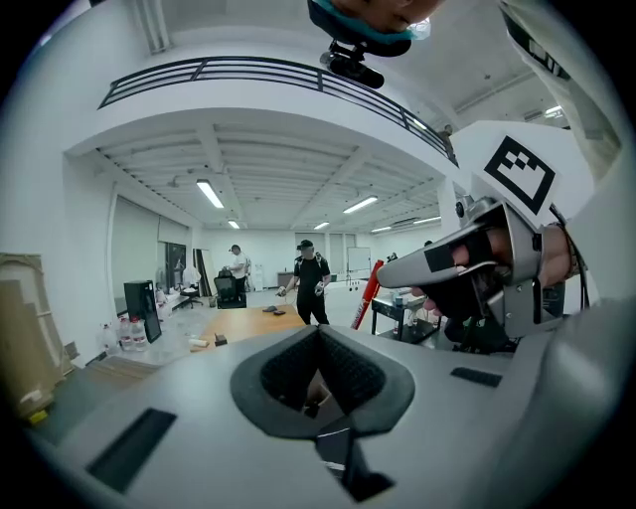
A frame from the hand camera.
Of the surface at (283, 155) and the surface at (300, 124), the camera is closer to the surface at (300, 124).
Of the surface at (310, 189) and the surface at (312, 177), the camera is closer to the surface at (312, 177).
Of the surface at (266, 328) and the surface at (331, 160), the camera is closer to the surface at (266, 328).
